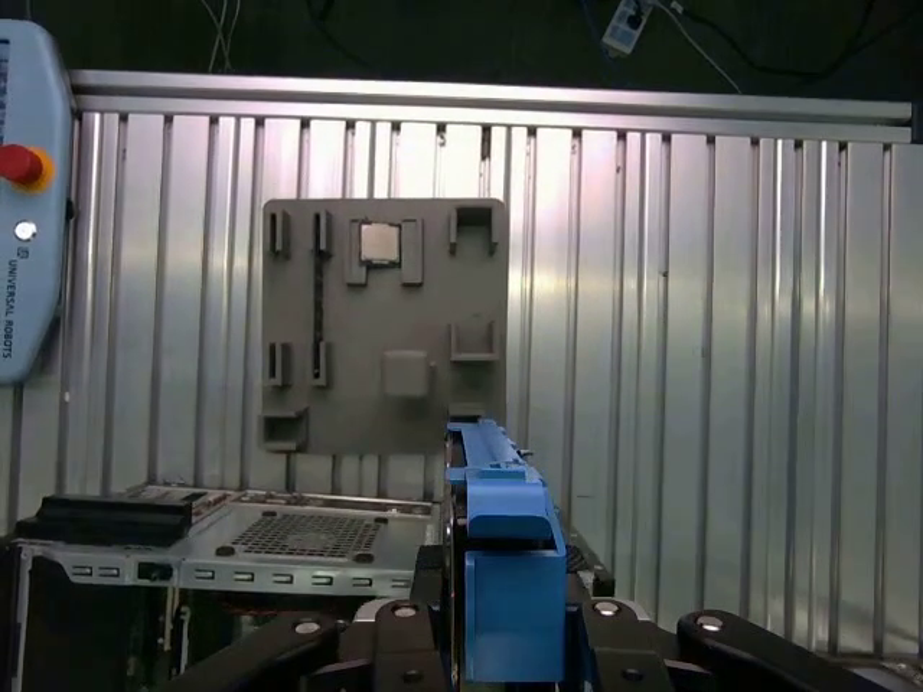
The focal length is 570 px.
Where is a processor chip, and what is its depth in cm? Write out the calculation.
Position in the image: (380, 241)
Endpoints: (380, 222), (380, 264)
Span in pixels = 264 - 222 = 42 px
Actual span ~ 3.5 cm
Distance = focal length * actual span / span in pixels = 570 * 3.5 / 42 = 47.5 cm
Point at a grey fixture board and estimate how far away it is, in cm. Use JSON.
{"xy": [382, 326], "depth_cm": 48.9}
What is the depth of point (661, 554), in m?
0.50
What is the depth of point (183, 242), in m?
0.50
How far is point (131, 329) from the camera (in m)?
0.49
